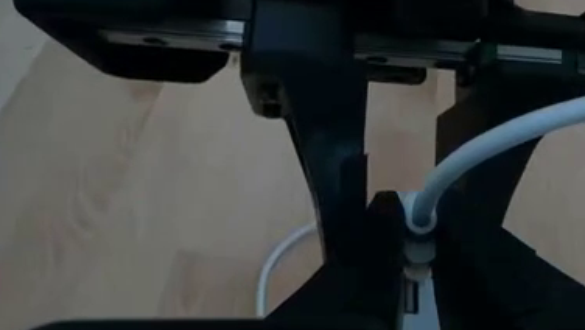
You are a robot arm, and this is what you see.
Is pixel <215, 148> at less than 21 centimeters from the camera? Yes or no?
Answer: no
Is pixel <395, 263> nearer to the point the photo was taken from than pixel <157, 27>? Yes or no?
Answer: yes
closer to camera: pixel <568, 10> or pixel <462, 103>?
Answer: pixel <462, 103>
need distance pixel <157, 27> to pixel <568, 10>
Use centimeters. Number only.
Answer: 33.3
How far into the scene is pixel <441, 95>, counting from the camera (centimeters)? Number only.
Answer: 30.7
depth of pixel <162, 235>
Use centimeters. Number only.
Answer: 26.8
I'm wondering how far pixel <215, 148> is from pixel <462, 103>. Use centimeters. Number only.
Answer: 17.4
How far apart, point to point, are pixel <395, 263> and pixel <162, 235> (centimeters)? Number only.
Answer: 21.2
